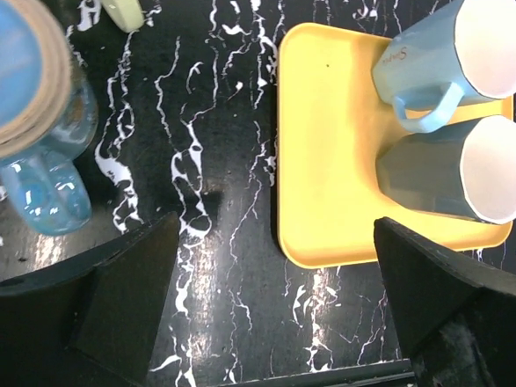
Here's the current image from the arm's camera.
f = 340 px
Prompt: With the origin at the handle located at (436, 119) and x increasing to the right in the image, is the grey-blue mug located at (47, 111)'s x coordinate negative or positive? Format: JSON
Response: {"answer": "negative"}

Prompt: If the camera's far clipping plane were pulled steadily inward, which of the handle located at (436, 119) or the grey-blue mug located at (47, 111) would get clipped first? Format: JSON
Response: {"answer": "the handle"}

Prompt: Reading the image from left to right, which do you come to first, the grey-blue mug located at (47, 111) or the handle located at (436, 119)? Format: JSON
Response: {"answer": "the grey-blue mug"}

